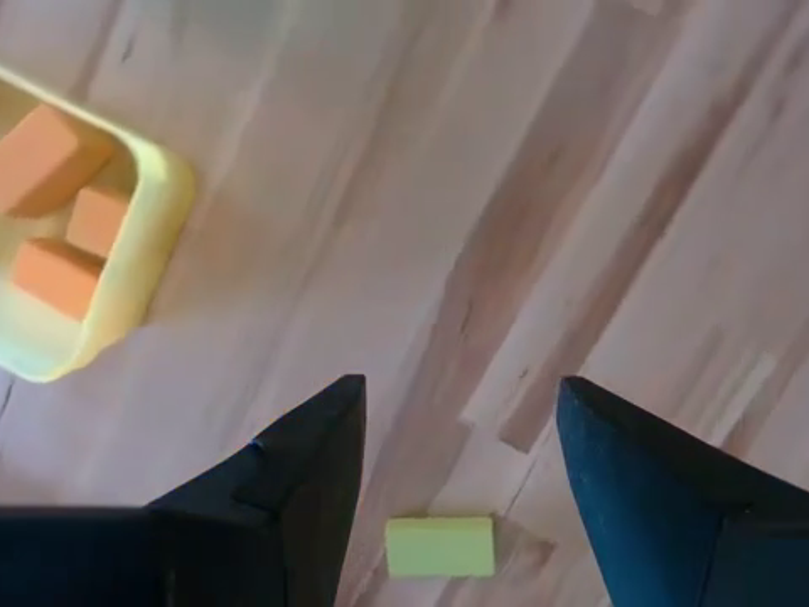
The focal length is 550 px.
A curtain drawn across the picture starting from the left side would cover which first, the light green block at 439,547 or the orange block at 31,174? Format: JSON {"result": "the orange block"}
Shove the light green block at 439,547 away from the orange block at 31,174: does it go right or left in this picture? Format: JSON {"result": "right"}
